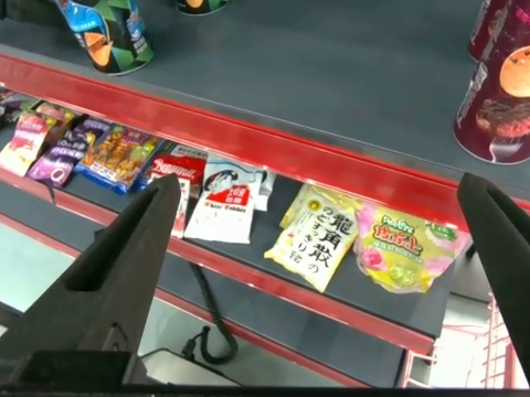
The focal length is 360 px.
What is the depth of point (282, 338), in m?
1.010
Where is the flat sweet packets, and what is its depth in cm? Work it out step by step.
Location: (322, 238)
Edges: (291, 218), (348, 251)
Size in pixels = sqrt((348 - 291)^2 + (251 - 218)^2) = 66 px
True size: about 12.4 cm
Depth = focal length * true size / size in pixels = 360 * 12.4 / 66 = 67.6 cm
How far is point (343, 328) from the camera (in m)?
1.001
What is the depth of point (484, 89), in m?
0.237
